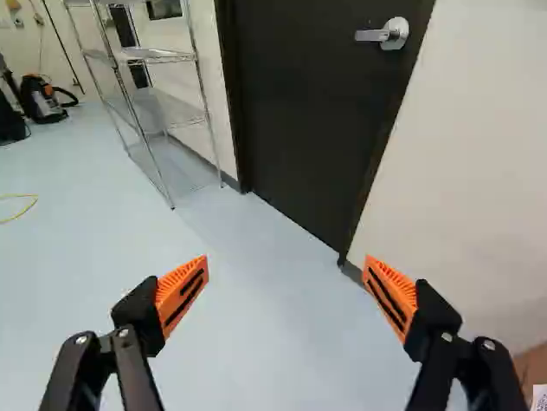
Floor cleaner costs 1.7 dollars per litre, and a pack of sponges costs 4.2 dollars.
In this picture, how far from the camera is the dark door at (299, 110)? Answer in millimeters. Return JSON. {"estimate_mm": 934}
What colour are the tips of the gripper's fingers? The fingertips are orange with black parts.
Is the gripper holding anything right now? No, it's empty.
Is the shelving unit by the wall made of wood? No, it's metal wire.
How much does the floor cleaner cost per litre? 1.7 dollars
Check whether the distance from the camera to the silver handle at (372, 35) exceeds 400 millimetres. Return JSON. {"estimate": true}
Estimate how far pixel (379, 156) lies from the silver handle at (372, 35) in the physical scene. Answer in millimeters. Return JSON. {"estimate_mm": 340}
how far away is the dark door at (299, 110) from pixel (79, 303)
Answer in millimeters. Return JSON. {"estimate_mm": 1349}
